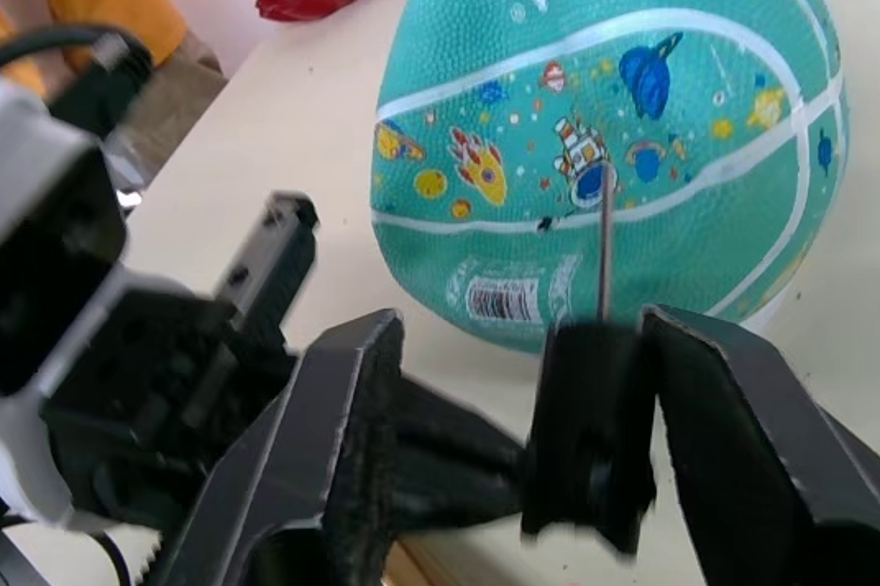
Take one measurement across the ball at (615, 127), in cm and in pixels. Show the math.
Physical size ≈ 16.7 cm
Edges: (375, 127), (847, 127)
Apparent size = 847 - 375 = 472 px
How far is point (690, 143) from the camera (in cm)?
16.6
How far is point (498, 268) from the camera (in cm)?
22.0
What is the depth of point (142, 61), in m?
0.146
